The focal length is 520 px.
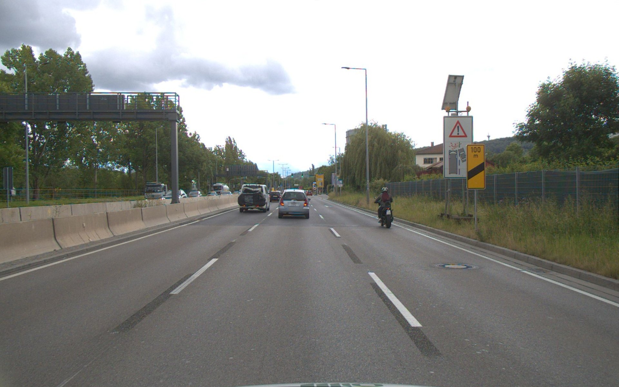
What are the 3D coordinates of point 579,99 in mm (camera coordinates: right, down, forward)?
(15911, -5218, 31280)

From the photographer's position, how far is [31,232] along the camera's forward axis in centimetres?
1140

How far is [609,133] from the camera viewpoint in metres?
30.7

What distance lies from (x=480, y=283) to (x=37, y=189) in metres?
62.8

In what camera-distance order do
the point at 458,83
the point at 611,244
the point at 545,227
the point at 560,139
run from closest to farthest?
the point at 611,244 < the point at 545,227 < the point at 458,83 < the point at 560,139

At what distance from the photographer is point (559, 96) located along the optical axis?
32.0 meters

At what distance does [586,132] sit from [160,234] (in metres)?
26.7

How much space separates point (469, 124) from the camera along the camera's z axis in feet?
71.6

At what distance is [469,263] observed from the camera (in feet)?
37.6

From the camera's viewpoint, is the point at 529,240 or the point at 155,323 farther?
the point at 529,240

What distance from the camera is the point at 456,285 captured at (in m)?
8.73

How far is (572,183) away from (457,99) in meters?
6.19

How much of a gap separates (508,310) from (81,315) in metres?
5.47

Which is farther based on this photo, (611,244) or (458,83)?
(458,83)

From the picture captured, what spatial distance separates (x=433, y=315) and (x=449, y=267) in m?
4.40

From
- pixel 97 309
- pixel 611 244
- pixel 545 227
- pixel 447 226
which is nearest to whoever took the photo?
pixel 97 309

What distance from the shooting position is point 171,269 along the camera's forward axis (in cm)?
1015

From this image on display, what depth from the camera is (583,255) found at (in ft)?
34.5

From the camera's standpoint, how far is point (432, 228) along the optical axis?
809 inches

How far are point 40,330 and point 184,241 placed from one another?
33.1 feet

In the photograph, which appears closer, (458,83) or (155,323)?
(155,323)

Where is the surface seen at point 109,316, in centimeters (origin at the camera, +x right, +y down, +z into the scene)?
(-253, 148, 640)

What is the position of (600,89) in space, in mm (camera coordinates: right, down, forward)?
(16860, -5640, 30674)
